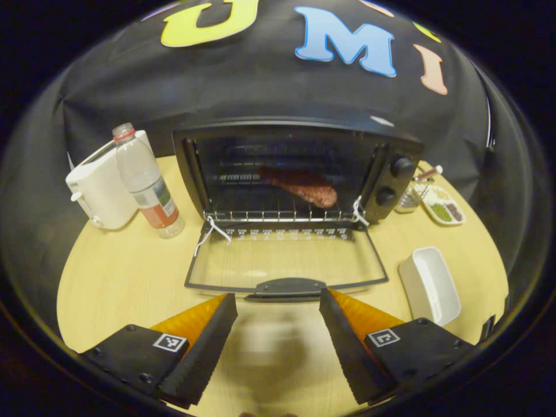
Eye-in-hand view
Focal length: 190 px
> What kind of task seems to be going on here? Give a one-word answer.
Cooking
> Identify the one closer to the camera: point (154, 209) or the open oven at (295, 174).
Point (154, 209).
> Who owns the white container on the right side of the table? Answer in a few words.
Can't tell from the photo.
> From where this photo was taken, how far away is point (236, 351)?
15.5 cm.
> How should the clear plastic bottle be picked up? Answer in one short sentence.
Grip it gently around the middle and keep it upright so the thin plastic isn't crushed.
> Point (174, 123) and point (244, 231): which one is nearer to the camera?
Point (244, 231).
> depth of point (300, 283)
20.1 cm.
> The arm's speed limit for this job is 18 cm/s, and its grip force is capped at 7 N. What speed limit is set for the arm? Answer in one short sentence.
The arm's speed limit is 18 cm/s.
